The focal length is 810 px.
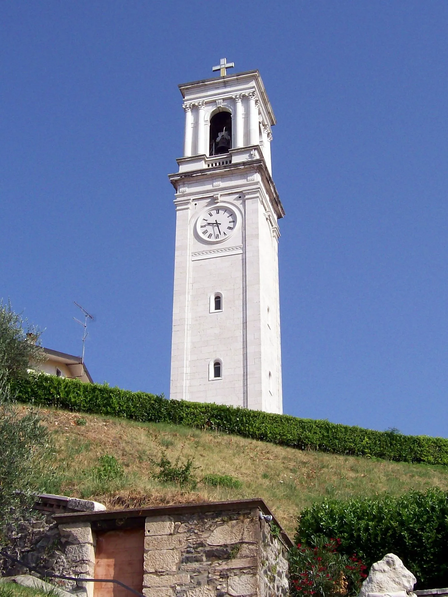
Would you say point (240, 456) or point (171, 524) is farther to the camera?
point (240, 456)

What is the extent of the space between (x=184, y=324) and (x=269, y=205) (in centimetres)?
1067

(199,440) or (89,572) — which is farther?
(199,440)

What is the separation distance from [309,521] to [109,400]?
16582 millimetres

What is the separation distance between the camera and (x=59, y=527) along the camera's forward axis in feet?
53.6

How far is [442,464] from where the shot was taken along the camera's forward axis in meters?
38.0

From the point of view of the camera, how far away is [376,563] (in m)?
16.2

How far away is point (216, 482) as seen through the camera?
967 inches

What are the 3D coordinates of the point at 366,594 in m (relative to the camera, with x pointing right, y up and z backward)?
(2.73, -5.65, -15.50)

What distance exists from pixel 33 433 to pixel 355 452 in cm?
2005

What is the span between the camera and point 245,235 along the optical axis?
4706 centimetres

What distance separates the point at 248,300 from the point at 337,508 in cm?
2585

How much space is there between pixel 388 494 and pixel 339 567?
657 centimetres

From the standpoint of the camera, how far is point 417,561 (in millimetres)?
18328

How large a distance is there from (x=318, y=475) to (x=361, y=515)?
39.7ft

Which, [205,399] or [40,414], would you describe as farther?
[205,399]

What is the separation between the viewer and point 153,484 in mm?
19953

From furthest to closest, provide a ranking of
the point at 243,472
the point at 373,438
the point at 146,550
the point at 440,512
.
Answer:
the point at 373,438, the point at 243,472, the point at 440,512, the point at 146,550

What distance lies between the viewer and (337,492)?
28.0 meters

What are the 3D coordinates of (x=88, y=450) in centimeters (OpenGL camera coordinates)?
(-452, -504, -2698)

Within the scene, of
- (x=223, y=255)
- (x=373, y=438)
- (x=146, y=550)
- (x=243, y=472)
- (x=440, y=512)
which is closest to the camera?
(x=146, y=550)

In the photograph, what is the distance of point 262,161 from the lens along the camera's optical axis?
48.5 m

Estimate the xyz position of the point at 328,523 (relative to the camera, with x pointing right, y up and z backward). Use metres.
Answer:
(2.46, -5.29, -19.09)
